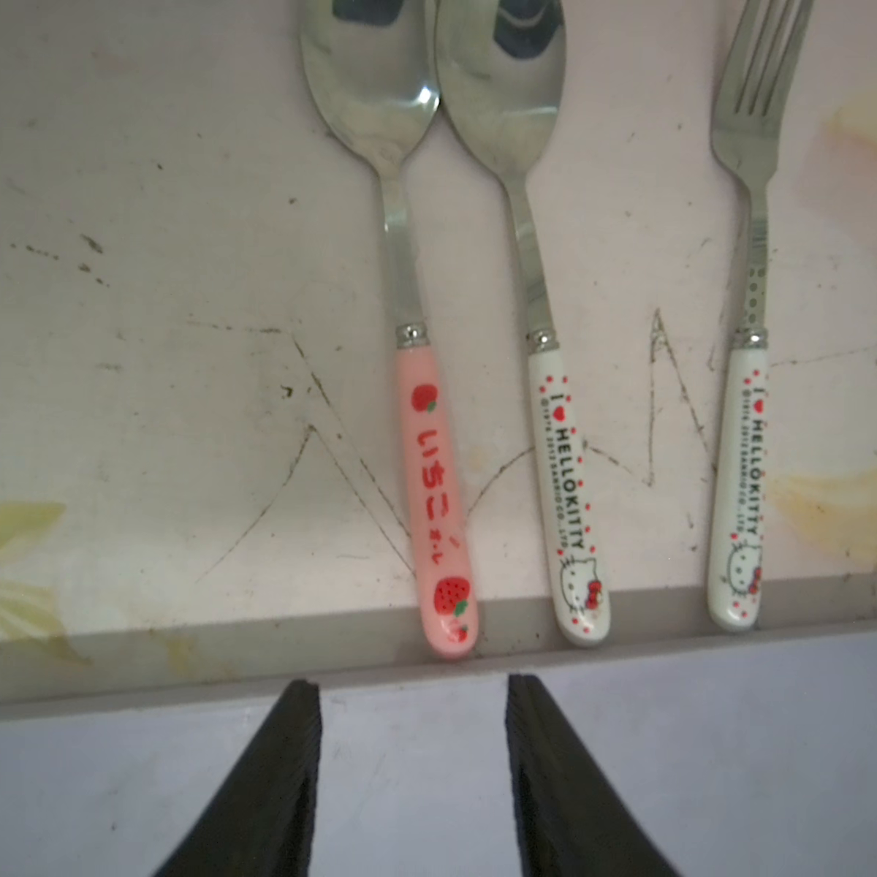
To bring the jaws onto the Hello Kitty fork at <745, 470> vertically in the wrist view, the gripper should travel 11 mm up.
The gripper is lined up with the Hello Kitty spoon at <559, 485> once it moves 40 mm right and 12 mm up.
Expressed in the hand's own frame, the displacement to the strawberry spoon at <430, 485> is 4 mm right, 16 mm up and 48 mm forward.
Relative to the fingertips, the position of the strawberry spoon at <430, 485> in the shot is higher.
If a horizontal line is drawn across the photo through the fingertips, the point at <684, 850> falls below it.
